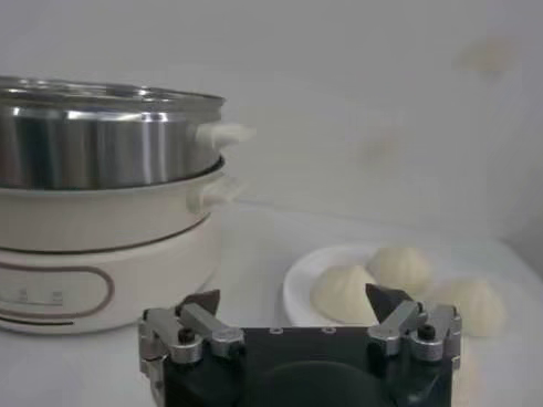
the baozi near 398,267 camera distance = 473 mm
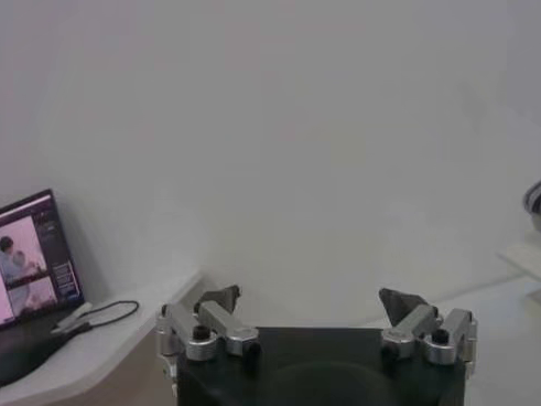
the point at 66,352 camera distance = 540 mm
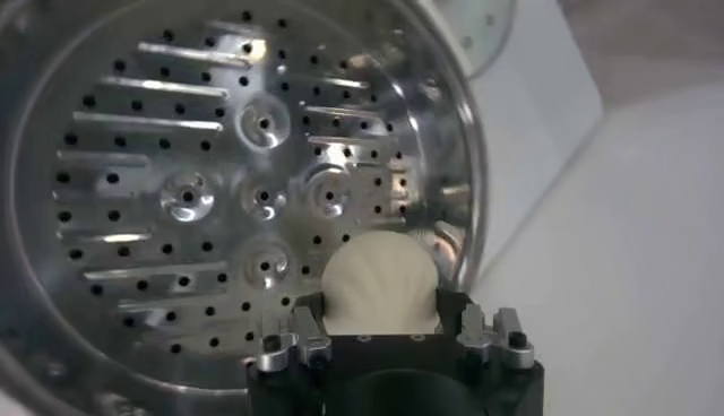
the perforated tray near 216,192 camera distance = 265 mm
